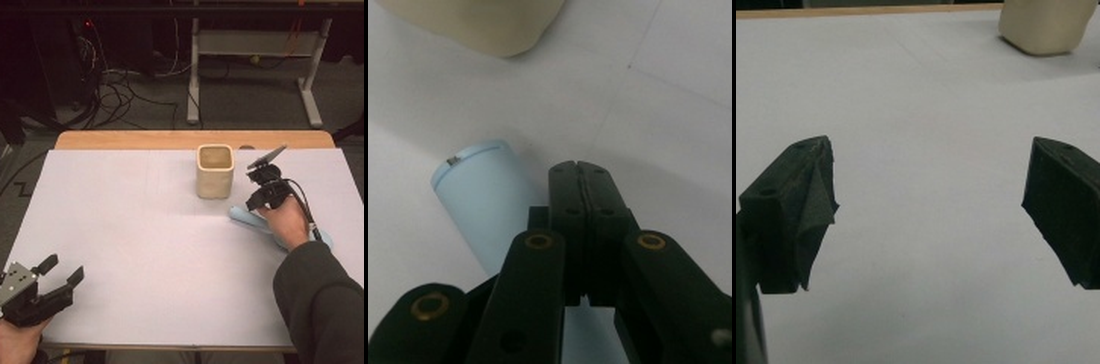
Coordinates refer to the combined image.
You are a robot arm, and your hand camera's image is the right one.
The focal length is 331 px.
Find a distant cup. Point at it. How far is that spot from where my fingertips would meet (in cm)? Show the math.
Where the fingertips would meet: pixel (930, 168), depth: about 10.8 cm
Distant cup: pixel (1047, 26), depth: about 34.8 cm
Ahead = object depth - fingertip depth = 34.8 - 10.8 = 24.0 cm
Right of the fingertips: about 13.6 cm
Down from the fingertips: about -16.1 cm
Distance = sqrt(ahead^2 + right^2 + down^2) = sqrt(24.0^2 + 13.6^2 + (-16.1)^2) = 31.9 cm
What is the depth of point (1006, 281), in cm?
16.0
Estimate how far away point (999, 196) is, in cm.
20.3
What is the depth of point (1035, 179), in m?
0.101
